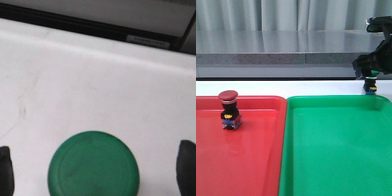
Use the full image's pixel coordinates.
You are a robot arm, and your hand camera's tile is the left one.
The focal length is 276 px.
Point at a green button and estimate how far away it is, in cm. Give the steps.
Pixel: (93, 175)
Opposite edges: (47, 180), (139, 180)
Size in the image = 139 − 47 = 92 px
True size ≈ 3.8 cm
Distance from the camera = focal length × true size / size in the image = 276 × 3.8 / 92 = 11.4 cm
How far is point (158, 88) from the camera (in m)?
0.226
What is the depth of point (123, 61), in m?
0.239
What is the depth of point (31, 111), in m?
0.213
